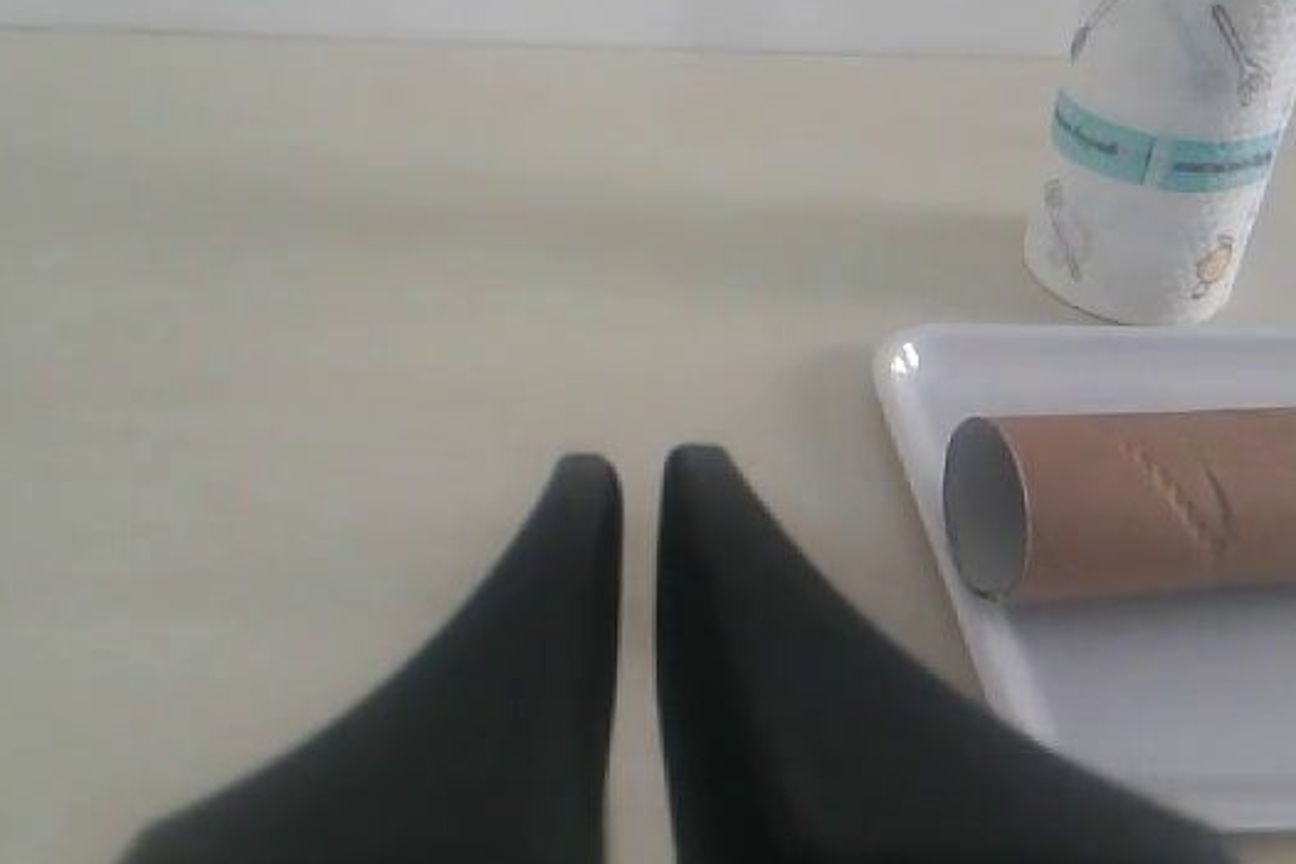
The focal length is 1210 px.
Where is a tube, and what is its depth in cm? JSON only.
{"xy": [1213, 504], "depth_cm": 32.6}
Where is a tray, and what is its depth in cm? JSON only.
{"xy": [1240, 722], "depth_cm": 31.9}
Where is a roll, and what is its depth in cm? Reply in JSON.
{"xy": [1198, 28], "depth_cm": 41.5}
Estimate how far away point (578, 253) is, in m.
0.50
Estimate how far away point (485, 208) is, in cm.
53.1
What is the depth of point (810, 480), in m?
0.39
